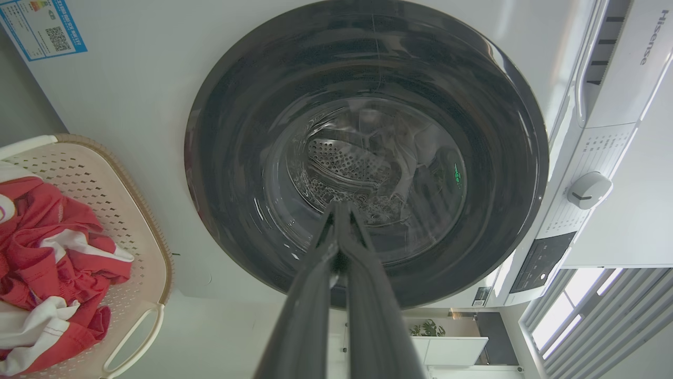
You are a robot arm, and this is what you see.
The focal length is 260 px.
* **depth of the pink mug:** not in this picture
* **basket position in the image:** 121,221
